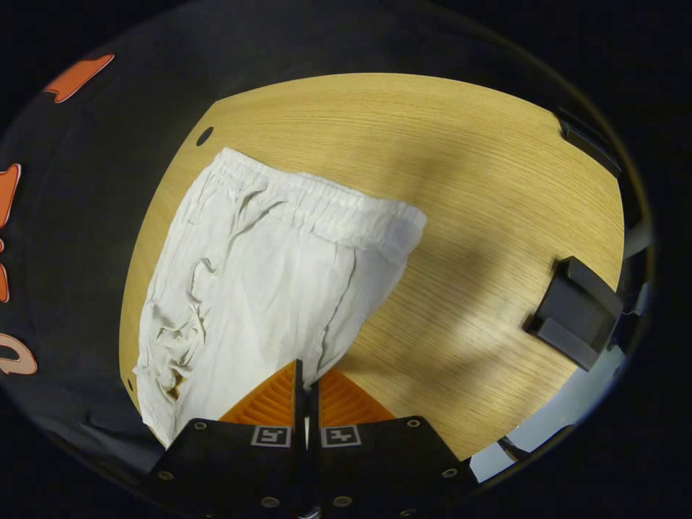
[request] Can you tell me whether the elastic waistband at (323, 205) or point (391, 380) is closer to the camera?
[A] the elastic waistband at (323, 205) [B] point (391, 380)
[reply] [B] point (391, 380)
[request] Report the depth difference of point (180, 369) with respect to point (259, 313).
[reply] 2.8 centimetres
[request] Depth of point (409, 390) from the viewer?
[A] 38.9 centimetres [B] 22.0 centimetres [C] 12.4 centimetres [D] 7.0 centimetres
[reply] [C] 12.4 centimetres
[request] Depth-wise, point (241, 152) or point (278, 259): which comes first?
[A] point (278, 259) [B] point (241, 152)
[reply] [A] point (278, 259)
